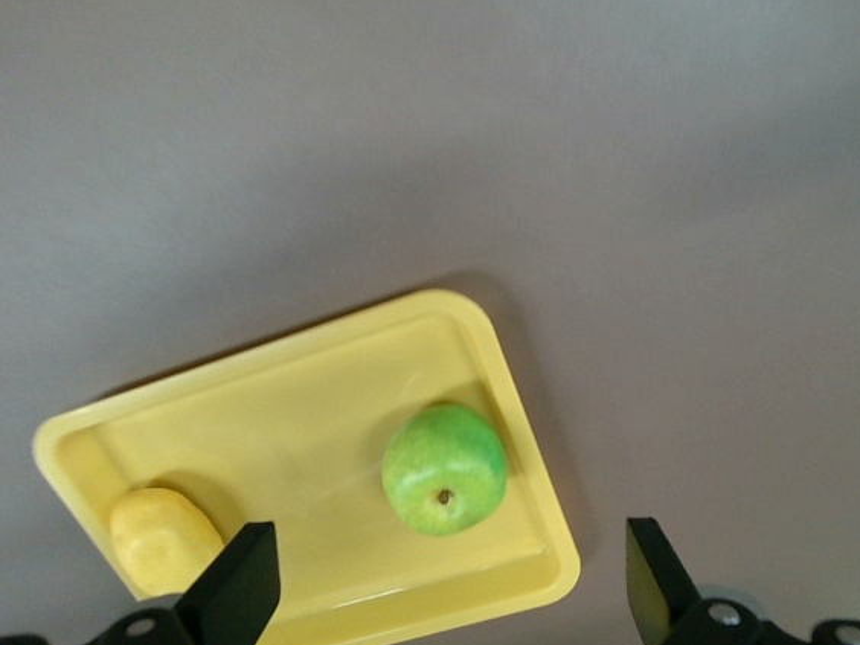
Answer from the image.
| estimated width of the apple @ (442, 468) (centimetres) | 8.1 |
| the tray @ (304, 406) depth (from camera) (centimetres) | 42.0 |
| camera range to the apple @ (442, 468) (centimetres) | 35.8 |
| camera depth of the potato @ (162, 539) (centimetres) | 41.0 |
